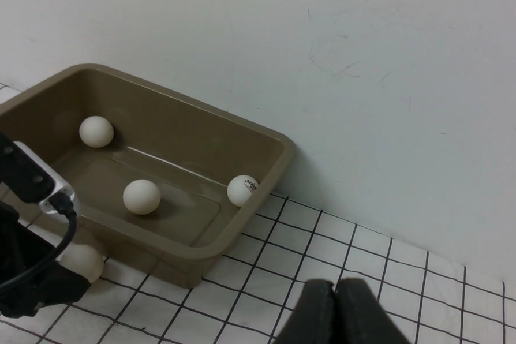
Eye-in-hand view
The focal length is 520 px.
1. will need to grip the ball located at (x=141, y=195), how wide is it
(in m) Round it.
0.04
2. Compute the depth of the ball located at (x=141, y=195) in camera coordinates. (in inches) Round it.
23
